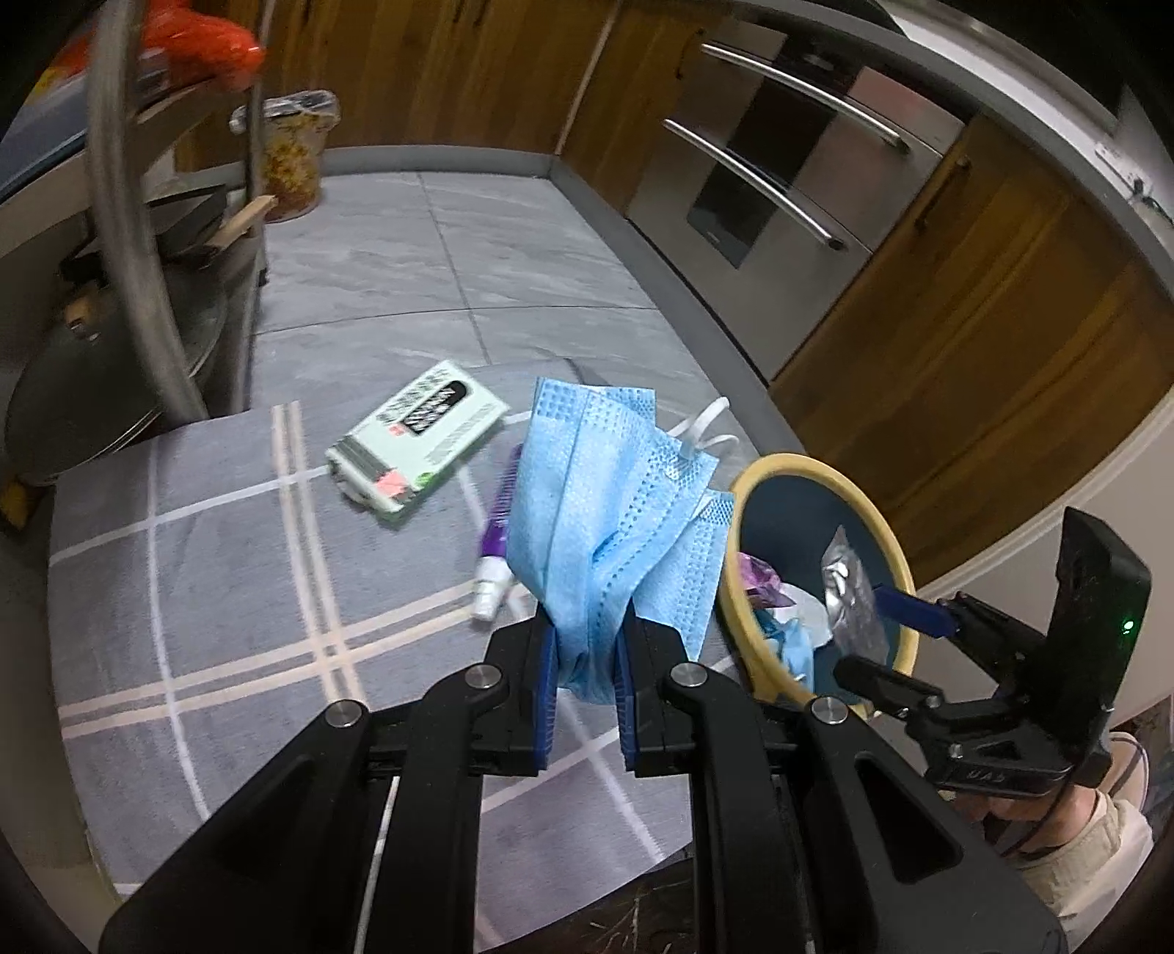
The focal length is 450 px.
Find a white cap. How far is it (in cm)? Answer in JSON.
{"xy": [495, 577], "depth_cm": 26.3}
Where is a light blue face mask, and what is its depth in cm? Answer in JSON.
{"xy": [609, 492], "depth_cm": 10.6}
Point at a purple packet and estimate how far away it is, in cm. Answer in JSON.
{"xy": [760, 581], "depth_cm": 41.9}
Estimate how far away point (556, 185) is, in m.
1.238
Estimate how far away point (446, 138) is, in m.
0.996
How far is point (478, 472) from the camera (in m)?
0.325
